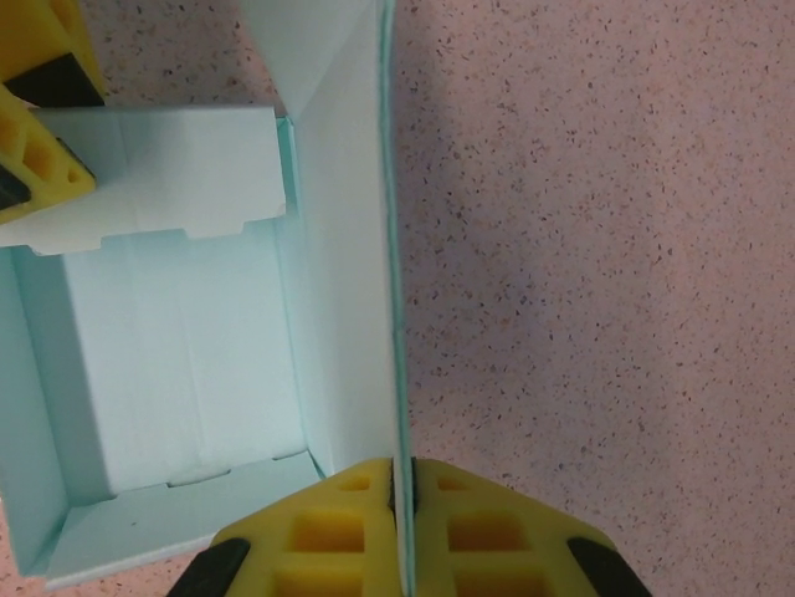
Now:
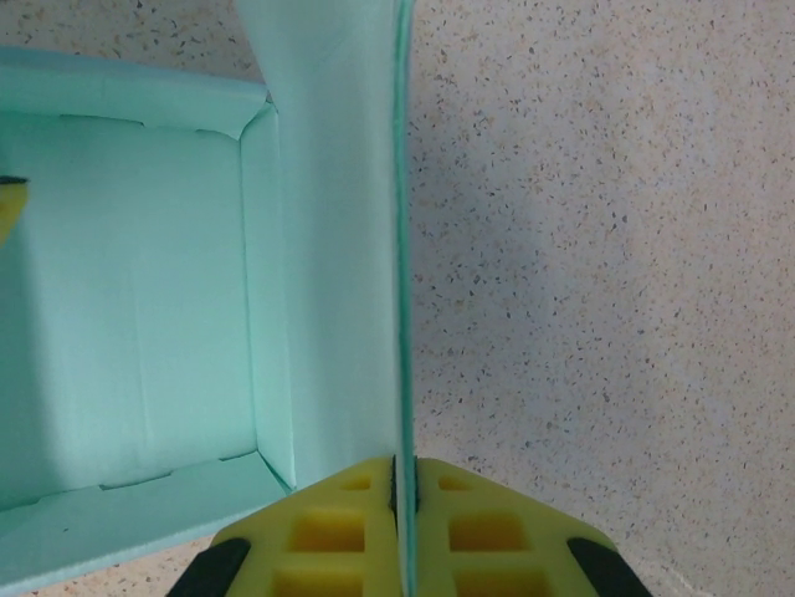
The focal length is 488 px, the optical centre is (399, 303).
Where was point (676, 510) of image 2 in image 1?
[705, 549]
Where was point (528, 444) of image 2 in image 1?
[561, 466]
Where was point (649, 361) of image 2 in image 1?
[685, 394]
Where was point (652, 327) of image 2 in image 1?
[691, 361]
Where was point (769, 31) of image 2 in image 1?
out of view
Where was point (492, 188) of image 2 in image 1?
[544, 213]
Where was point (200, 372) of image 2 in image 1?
[259, 367]
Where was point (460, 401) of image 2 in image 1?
[499, 417]
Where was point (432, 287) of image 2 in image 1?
[481, 304]
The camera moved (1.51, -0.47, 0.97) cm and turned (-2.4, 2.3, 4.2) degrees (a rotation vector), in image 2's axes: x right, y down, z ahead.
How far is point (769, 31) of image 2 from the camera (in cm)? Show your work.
In image 1: out of view, so can't triangulate
Estimated depth ~ 31.4 cm
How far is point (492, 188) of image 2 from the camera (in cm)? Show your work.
In image 1: (544, 213)
Lens distortion: small
Corrected for the turn = (544, 213) rotated by (2.4, -2.3, -4.2) degrees = (516, 183)
Parallax in x = 516 - 492 = 24 px
Pixels from centre = 516 - 399 = 117 px
Depth = (focal length * move right - pixels from centre * move ahead) / parallax = (488 * 1.51 - 117 * 0.97) / 24 = (736.88 - 113.49) / 24 = 623.39 / 24 = 26.0 cm
